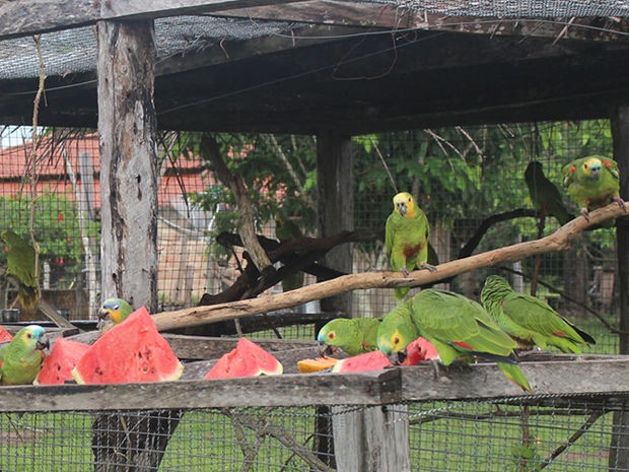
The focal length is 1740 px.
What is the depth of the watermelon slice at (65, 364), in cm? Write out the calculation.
Opposite edges: (67, 338), (43, 385)
True span ~ 17.5 cm
Span in the image = sqrt((67 - 43)**2 + (385 - 338)**2) = 53 px
Distance = focal length * true span / span in the image = 1740 * 17.5 / 53 = 574.5 cm
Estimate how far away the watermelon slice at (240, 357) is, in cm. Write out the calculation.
Opposite edges: (204, 375), (283, 369)
True span ~ 23.8 cm
Span in the image = sqrt((283 - 204)**2 + (375 - 369)**2) = 79 px
Distance = focal length * true span / span in the image = 1740 * 23.8 / 79 = 524.2 cm
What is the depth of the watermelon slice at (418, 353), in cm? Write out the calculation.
Opposite edges: (404, 359), (438, 359)
True span ~ 10.0 cm
Span in the image = 438 - 404 = 34 px
Distance = focal length * true span / span in the image = 1740 * 10.0 / 34 = 511.8 cm
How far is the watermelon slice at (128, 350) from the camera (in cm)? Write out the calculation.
Opposite edges: (72, 371), (183, 371)
True span ~ 33.2 cm
Span in the image = 183 - 72 = 111 px
Distance = focal length * true span / span in the image = 1740 * 33.2 / 111 = 520.4 cm
